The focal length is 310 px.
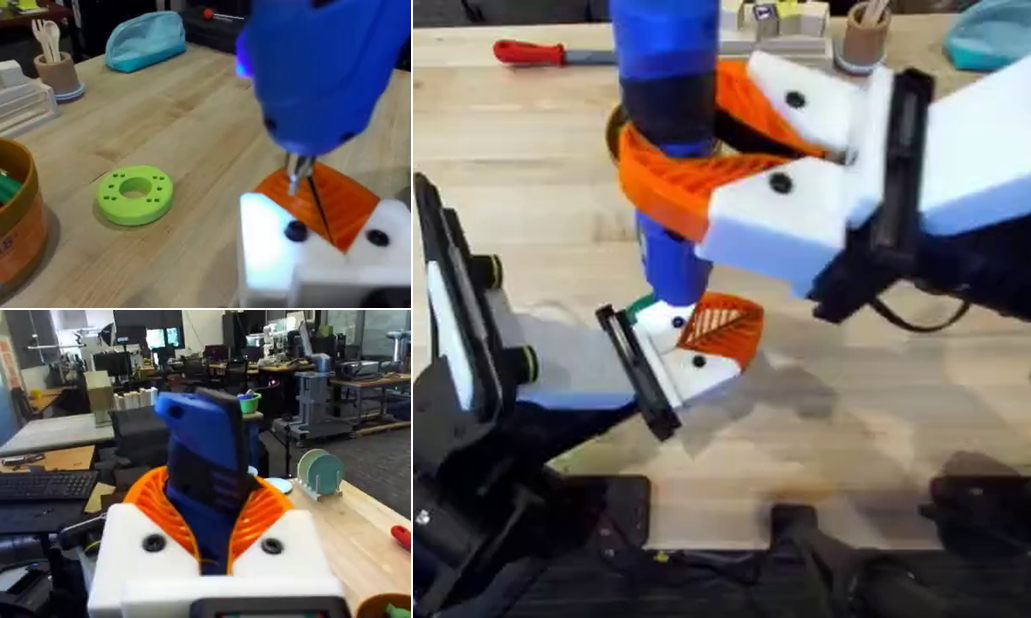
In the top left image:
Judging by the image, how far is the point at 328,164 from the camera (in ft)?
1.515

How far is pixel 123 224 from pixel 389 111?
1.811 feet

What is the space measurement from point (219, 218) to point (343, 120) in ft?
0.988

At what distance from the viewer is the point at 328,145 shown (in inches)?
3.46

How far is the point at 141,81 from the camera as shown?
654 mm

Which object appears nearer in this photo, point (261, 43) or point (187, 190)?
point (261, 43)

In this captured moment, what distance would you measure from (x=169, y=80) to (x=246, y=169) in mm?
312

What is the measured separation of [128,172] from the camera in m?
0.399

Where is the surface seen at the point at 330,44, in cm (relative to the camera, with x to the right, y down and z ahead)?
(2.8, -2.5, 6.9)

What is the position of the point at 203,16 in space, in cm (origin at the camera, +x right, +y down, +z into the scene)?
(-0.5, -37.0, 84.6)

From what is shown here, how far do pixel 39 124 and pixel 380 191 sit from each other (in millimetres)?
521

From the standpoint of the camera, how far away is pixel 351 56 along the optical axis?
0.070 meters

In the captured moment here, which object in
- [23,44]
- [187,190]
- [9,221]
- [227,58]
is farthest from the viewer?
[23,44]

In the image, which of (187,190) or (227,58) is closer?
(187,190)

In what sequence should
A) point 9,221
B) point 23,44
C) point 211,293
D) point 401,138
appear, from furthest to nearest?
point 23,44, point 401,138, point 211,293, point 9,221

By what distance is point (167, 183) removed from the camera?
38.7 centimetres

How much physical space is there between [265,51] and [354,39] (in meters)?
0.021

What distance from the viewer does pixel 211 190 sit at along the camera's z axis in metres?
0.408

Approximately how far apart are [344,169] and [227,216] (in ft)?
0.680

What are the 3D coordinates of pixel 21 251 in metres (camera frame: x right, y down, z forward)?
(-0.156, 0.084, 0.276)

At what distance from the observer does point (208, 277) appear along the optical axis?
0.308m

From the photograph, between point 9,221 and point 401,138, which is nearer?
point 9,221

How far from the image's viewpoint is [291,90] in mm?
79
